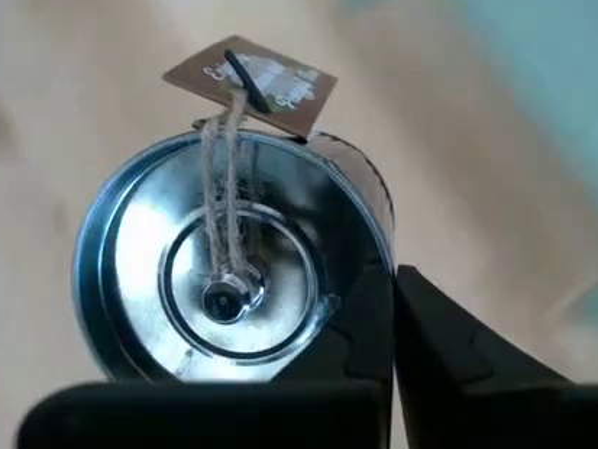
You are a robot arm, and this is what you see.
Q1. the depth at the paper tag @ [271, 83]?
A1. about 12.4 centimetres

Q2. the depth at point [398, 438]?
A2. about 29.7 centimetres

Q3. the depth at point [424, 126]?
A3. about 33.5 centimetres

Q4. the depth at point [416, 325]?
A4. about 7.8 centimetres

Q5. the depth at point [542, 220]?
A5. about 31.3 centimetres

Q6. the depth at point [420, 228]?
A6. about 32.1 centimetres

